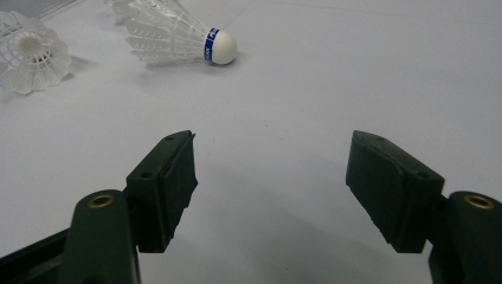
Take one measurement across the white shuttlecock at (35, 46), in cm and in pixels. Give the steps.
Real size ≈ 5.8 cm
Edges: (35, 19), (35, 89)
Size in pixels = 89 - 19 = 70 px
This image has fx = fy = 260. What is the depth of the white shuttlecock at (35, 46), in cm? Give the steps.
Distance from the camera = focal length · real size / size in pixels = 260 · 5.8 / 70 = 21.5 cm
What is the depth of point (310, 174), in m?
0.142
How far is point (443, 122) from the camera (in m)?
0.156
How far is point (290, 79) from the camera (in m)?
0.196
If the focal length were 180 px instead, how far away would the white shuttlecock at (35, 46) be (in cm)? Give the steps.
Distance from the camera = focal length · real size / size in pixels = 180 · 5.8 / 70 = 14.9 cm
